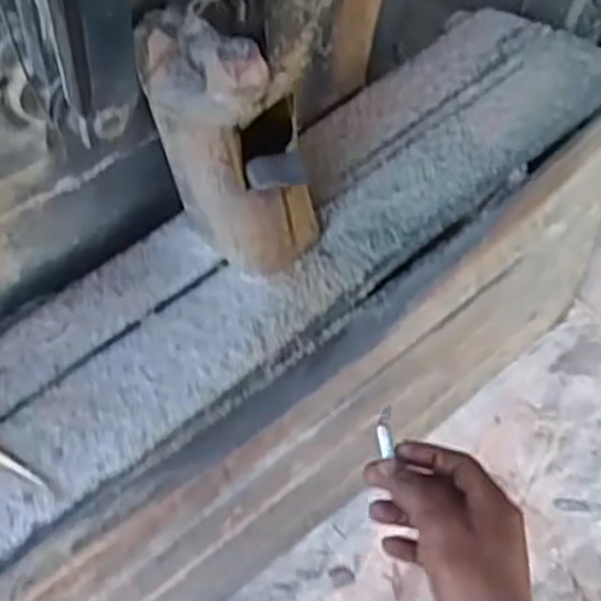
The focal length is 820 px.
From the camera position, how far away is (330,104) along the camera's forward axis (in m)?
1.179

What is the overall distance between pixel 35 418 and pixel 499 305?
31.42 inches

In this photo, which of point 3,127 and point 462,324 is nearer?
point 3,127

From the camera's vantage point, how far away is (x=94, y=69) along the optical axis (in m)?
0.680

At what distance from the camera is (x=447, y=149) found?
1103mm

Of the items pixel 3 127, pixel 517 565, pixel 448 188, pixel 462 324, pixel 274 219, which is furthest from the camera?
pixel 462 324

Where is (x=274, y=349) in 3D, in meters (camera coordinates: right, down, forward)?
(-0.031, 0.056, 0.943)

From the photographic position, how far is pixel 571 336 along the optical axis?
1733 mm

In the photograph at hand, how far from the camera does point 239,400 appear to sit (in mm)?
926

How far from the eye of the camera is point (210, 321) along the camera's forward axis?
960 millimetres

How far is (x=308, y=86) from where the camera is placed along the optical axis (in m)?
1.111

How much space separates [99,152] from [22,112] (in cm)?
19.7

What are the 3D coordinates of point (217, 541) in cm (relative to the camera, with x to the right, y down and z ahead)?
(-12.1, 34.8, 118.7)

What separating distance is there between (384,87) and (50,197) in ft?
1.716

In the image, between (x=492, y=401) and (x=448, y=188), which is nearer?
(x=448, y=188)

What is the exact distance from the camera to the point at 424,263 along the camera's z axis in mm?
1043

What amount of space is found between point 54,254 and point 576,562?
1.141 m

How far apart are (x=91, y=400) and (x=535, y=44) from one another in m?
0.801

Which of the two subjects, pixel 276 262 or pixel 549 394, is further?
pixel 549 394

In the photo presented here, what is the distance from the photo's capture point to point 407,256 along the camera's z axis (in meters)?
1.009

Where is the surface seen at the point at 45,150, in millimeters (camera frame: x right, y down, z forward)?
(-293, -172, 908)

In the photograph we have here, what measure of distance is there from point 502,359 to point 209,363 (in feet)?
2.690

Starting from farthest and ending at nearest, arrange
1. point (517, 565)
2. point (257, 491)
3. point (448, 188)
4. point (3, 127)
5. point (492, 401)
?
point (492, 401) > point (257, 491) > point (448, 188) > point (3, 127) > point (517, 565)
